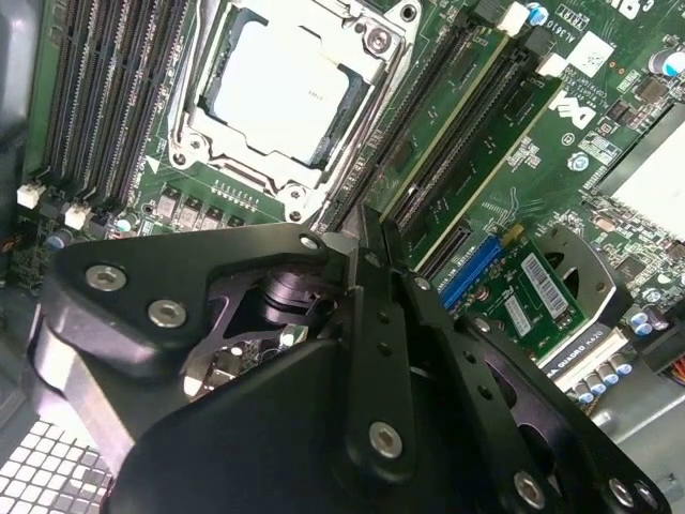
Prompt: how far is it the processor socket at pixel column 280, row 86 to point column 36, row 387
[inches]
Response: 4.9 inches

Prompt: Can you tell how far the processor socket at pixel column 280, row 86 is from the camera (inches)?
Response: 6.3 inches

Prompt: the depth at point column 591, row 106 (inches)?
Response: 6.5 inches

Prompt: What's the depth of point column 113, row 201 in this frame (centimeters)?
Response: 19.1 centimeters

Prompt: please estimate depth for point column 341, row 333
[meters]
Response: 0.094 meters

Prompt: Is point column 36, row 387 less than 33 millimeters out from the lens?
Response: no

